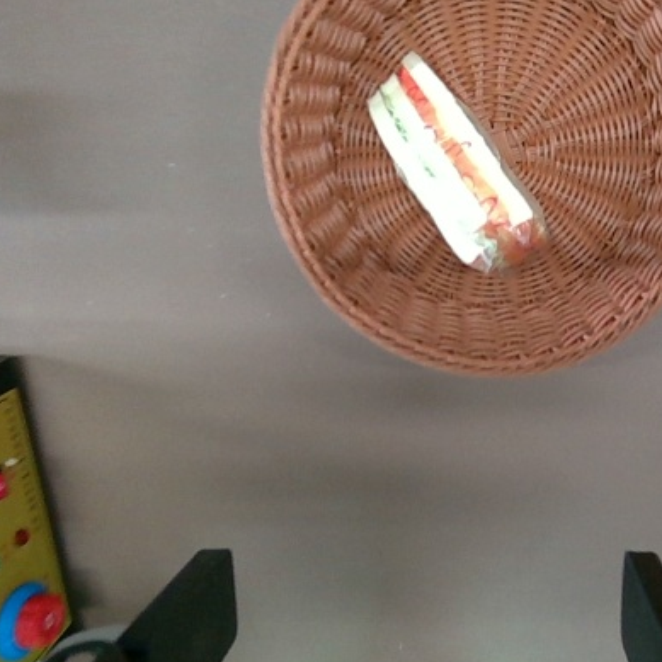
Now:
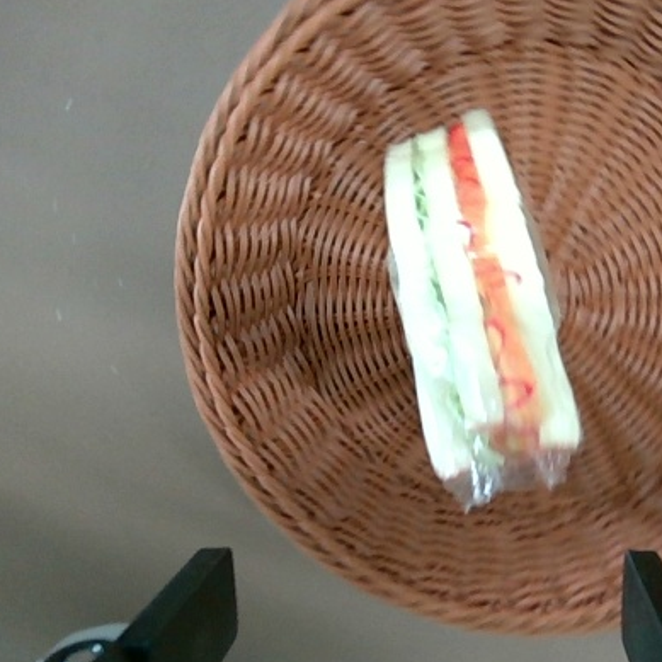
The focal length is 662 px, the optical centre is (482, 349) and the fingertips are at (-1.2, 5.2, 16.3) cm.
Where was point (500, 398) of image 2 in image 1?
[483, 212]
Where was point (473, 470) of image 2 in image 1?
[482, 253]
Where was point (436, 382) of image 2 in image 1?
[447, 219]
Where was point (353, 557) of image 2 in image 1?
[454, 356]
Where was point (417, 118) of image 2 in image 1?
[376, 74]
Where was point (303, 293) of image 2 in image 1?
[357, 215]
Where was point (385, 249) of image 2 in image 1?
[392, 164]
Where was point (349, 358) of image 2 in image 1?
[402, 243]
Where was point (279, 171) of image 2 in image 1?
[311, 146]
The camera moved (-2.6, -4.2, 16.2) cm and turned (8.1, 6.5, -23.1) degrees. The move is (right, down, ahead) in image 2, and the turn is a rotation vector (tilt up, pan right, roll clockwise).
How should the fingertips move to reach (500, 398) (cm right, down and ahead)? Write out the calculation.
Same point in image 1: (483, 212)
Lens distortion: small
Corrected for the turn = (483, 212) rotated by (-8.1, -6.5, 23.1) degrees = (445, 301)
Parallax in y = 301 - 398 = -97 px
Pixels from centre = 301 - 349 = -48 px
Depth = (focal length · move down - pixels from centre · move ahead) / parallax = (662 · (-4.2) - (-48) · 16.2) / (-97) = (-2780.4 - (-777.6)) / (-97) = -2002.8 / (-97) = 20.6 cm
Right of the camera = (x - centre x) · depth / focal length = (500 - 482) · 20.6 / 662 = 0.6 cm
Down from the camera = (y - centre y) · depth / focal length = (398 - 349) · 20.6 / 662 = 1.5 cm
Offset = (right, down, depth) - fingertips = (0.6, 1.5, 20.6) - (-1.2, 5.2, 16.3) = (1.8, -3.7, 4.3) cm
Between the fingers? no
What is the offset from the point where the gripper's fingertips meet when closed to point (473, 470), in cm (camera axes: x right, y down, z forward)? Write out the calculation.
Same point in image 1: (482, 253)
Lens distortion: small
Corrected for the turn = (482, 253) rotated by (-8.1, -6.5, 23.1) degrees = (428, 337)
Parallax in y = 337 - 470 = -133 px
Pixels from centre = 337 - 349 = -12 px
Depth = (focal length · move down - pixels from centre · move ahead) / parallax = (662 · (-4.2) - (-12) · 16.2) / (-133) = (-2780.4 - (-194.4)) / (-133) = -2586 / (-133) = 19.4 cm
Right of the camera = (x - centre x) · depth / focal length = (473 - 482) · 19.4 / 662 = -0.3 cm
Down from the camera = (y - centre y) · depth / focal length = (470 - 349) · 19.4 / 662 = 3.5 cm
Offset = (right, down, depth) - fingertips = (-0.3, 3.5, 19.4) - (-1.2, 5.2, 16.3) = (0.9, -1.7, 3.1) cm
Between the fingers? no
